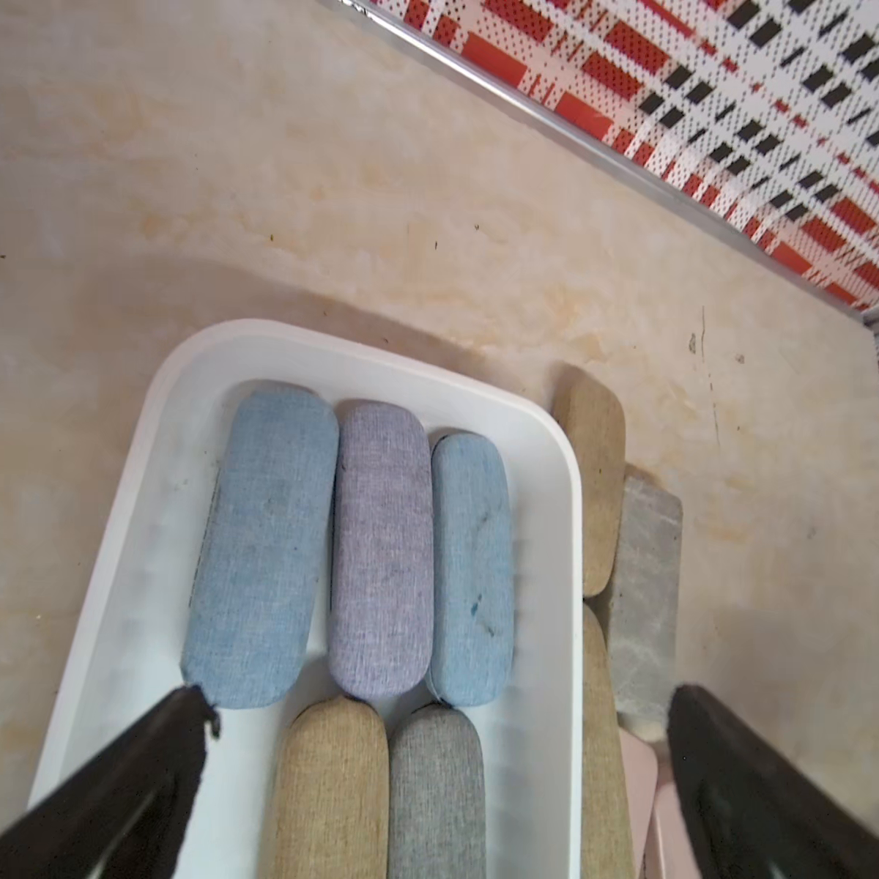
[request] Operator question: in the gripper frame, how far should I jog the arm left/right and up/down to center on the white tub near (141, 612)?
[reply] left 15.0 cm, down 10.3 cm
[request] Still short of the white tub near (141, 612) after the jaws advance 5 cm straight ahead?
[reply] yes
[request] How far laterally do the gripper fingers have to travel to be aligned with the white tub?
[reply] left 15.0 cm
